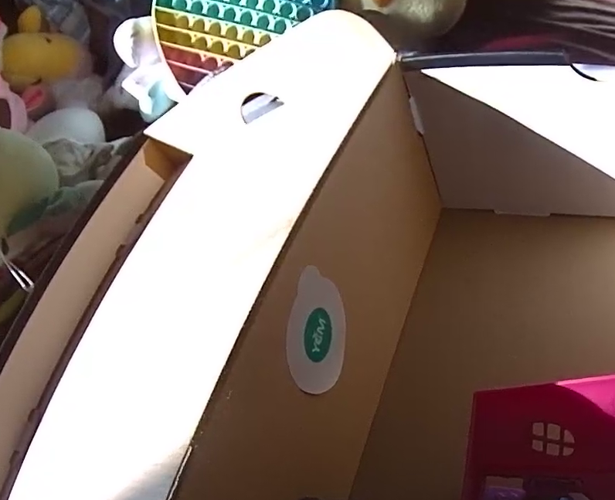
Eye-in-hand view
From where this photo was taken, how far away is the point at [22, 53]?
A. 16 inches B. 45 inches C. 27 inches
C
From where this photo was taken, how far away is the point at [43, 256]?
A. 5 inches B. 3 inches C. 10 inches D. 18 inches
D
From where this photo was taken, how far away is the point at [500, 264]?
A. 13 inches B. 21 inches
A
From where this photo was taken, how far away is the point at [18, 430]?
A. 7 inches B. 13 inches C. 4 inches
B
From where this photo was taken, how far away is the point at [511, 437]?
A. 15 inches B. 9 inches
B
From where this photo was taken, how far away is the point at [318, 380]?
A. 5 inches B. 10 inches C. 20 inches
B
For the log: distance between the point at [43, 256] and the point at [511, 437]?
A. 9 inches B. 16 inches
B
